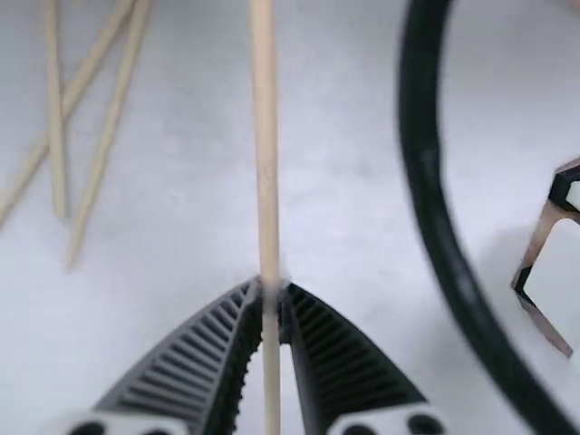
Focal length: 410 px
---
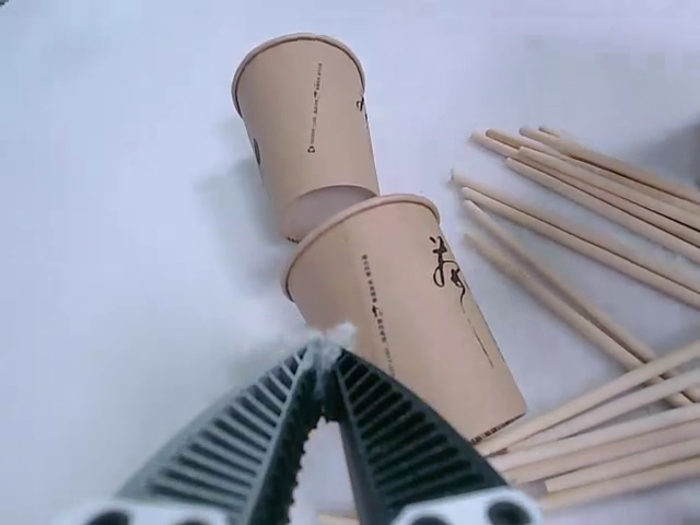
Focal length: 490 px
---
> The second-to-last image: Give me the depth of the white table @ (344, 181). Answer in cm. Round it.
21
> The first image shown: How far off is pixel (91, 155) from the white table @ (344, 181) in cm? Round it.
13
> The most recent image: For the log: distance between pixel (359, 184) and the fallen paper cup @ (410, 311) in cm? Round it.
8
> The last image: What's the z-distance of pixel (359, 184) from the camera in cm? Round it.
22
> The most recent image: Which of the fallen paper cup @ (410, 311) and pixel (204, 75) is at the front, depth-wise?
fallen paper cup @ (410, 311)
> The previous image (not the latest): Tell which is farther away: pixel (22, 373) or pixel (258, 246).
pixel (22, 373)
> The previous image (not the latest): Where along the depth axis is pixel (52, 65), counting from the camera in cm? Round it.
20
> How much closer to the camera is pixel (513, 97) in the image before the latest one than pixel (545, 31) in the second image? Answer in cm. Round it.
13
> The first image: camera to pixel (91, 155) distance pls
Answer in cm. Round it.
21
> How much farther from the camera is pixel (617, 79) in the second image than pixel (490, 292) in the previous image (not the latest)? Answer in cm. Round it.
6
